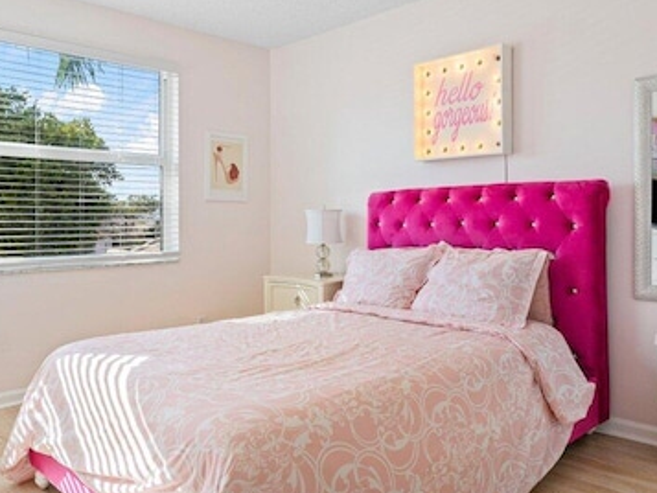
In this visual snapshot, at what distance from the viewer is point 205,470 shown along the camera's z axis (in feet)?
5.00

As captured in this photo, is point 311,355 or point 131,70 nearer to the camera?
point 311,355

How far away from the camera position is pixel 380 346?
92.3 inches

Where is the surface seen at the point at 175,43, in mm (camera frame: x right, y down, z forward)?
(-1111, -1482, 4253)

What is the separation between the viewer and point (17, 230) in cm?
361

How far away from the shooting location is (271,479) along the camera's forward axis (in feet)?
4.94

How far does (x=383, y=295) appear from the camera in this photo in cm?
318

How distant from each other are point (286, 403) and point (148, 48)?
325cm

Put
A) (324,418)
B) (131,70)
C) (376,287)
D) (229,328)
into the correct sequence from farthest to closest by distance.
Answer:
(131,70) → (376,287) → (229,328) → (324,418)

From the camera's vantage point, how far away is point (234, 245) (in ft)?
15.3

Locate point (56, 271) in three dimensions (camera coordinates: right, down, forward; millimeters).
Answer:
(-1725, 157, 3743)

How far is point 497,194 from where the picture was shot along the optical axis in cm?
324

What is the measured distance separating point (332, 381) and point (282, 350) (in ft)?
1.66

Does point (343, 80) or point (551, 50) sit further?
point (343, 80)

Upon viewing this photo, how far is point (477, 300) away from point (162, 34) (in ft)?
9.70

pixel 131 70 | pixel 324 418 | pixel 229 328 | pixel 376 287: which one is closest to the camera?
pixel 324 418

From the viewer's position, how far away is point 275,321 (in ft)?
9.66

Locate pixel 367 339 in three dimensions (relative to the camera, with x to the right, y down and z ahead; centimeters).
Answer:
(17, 39, 249)

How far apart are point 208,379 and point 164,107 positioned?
2.85 m

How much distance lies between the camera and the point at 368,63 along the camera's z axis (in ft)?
13.4

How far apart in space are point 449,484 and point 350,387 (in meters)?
0.48

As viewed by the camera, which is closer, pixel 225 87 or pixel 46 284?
pixel 46 284

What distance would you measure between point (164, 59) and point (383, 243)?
2068mm
